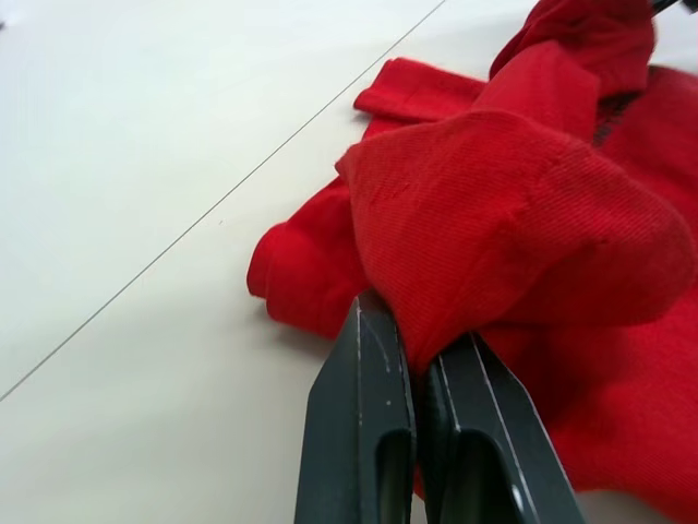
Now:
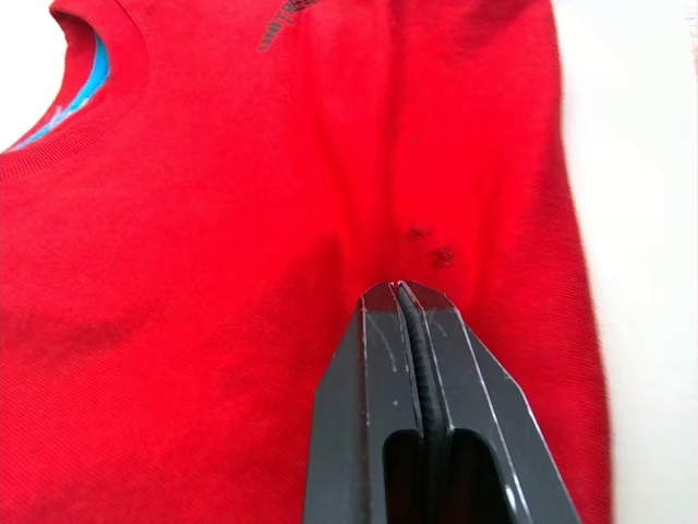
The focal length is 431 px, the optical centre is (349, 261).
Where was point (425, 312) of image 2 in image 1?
moved
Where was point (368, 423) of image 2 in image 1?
on the gripper
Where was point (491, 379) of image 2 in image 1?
on the gripper
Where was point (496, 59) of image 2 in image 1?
out of view
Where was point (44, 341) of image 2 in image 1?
out of view
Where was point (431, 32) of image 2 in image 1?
out of view
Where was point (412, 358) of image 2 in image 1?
on the gripper
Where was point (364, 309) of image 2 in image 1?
on the gripper
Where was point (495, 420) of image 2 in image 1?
on the gripper
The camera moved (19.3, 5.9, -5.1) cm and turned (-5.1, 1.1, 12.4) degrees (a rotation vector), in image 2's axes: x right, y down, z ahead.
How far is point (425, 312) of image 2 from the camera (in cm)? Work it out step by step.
In image 1: it moved, so can't triangulate
Depth by eye ≈ 7.3 cm
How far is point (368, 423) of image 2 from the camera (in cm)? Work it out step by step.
In image 1: it moves with the camera, so can't triangulate
Depth by eye ≈ 5.7 cm
